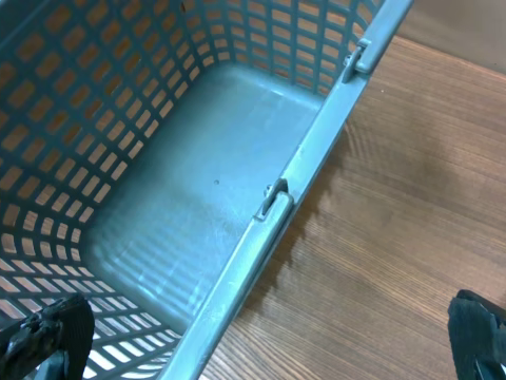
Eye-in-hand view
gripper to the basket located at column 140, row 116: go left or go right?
I'd say left.
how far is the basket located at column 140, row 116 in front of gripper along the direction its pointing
376 mm along the approach axis.
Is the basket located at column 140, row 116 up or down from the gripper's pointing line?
Move the gripper down.
